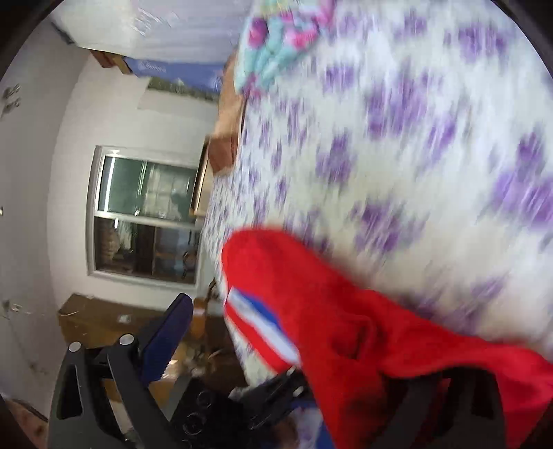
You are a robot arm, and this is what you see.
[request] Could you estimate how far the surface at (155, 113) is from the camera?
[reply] about 129 cm
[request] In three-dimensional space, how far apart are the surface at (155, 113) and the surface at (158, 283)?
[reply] about 147 cm
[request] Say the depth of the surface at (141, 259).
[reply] about 179 cm
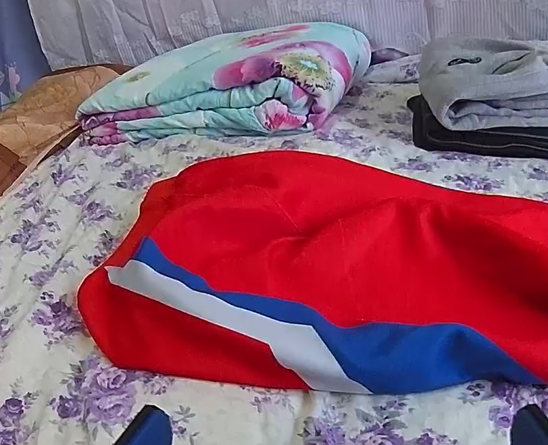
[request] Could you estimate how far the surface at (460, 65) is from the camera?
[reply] about 51 cm
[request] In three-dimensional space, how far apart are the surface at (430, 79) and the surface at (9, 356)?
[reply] about 57 cm
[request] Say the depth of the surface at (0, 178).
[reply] about 56 cm
